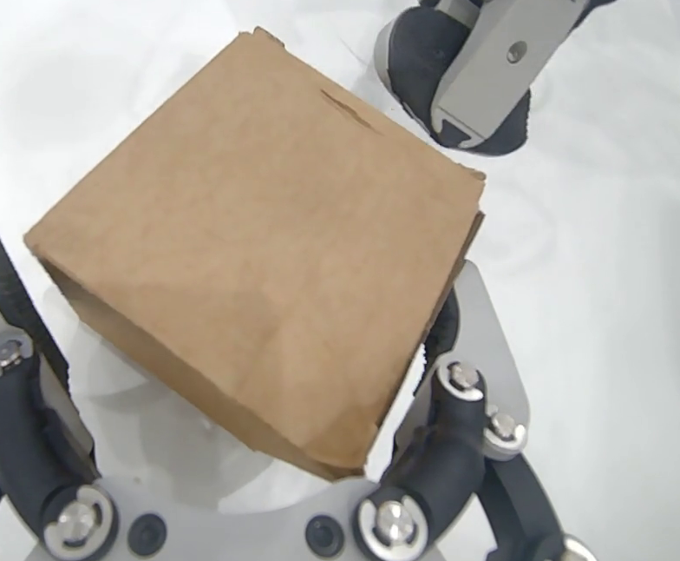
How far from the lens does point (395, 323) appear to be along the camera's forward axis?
0.10 meters

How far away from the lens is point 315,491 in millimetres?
158

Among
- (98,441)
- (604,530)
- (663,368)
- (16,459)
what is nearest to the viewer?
(16,459)

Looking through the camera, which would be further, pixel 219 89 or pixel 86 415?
pixel 86 415

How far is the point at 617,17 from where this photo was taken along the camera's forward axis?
0.38 meters

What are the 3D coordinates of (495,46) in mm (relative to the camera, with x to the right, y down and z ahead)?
(42, -63, 117)

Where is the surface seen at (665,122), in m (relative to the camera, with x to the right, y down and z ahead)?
(0.245, -0.119, 0.348)

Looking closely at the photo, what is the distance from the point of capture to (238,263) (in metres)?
0.09

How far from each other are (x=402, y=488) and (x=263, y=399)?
2.8 cm

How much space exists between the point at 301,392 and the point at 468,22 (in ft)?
0.40

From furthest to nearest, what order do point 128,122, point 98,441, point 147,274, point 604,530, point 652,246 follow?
1. point 652,246
2. point 604,530
3. point 128,122
4. point 98,441
5. point 147,274

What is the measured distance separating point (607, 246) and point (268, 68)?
239 millimetres

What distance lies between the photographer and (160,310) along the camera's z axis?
0.08m

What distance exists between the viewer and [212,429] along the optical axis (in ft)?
0.48

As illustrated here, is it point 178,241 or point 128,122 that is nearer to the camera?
point 178,241

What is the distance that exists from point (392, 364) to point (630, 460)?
194 mm

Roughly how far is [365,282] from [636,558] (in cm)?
21.0

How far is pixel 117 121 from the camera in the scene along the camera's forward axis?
162 mm

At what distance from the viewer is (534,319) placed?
9.00 inches

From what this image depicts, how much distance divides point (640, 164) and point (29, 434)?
37.1 cm

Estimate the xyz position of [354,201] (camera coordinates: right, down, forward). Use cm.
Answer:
(0.3, -1.9, 10.3)

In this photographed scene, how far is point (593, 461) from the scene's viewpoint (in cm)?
21.8

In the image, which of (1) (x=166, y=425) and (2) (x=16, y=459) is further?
(1) (x=166, y=425)
